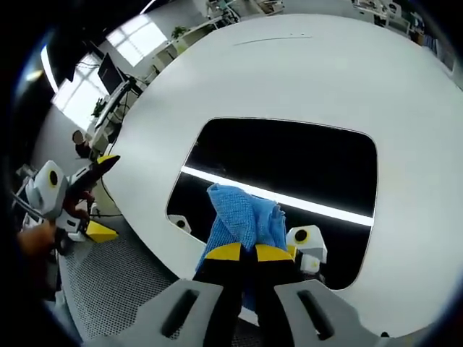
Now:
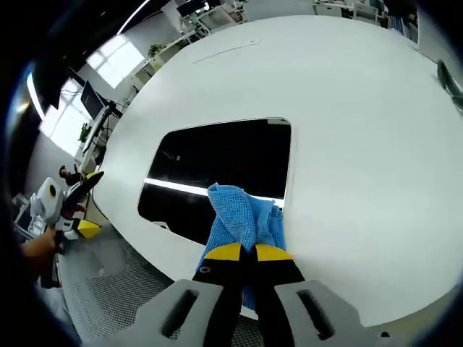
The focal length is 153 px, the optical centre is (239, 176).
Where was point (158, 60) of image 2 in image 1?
[181, 42]
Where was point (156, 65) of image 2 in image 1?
[179, 47]
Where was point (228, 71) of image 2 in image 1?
[280, 61]
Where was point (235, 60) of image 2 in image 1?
[285, 51]
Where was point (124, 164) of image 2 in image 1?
[143, 148]
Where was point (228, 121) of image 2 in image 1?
[296, 122]
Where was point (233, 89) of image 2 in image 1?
[292, 83]
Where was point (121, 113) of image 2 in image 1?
[141, 91]
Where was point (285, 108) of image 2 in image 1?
[357, 122]
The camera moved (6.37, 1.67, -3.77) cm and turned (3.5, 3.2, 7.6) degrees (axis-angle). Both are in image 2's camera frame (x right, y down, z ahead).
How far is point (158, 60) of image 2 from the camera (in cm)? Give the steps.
Same point in image 1: (181, 42)
Lens distortion: too large to triangulate
Estimated depth ≈ 237.6 cm
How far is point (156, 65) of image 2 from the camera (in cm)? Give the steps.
Same point in image 1: (179, 47)
Lens distortion: too large to triangulate
Estimated depth ≈ 249.8 cm
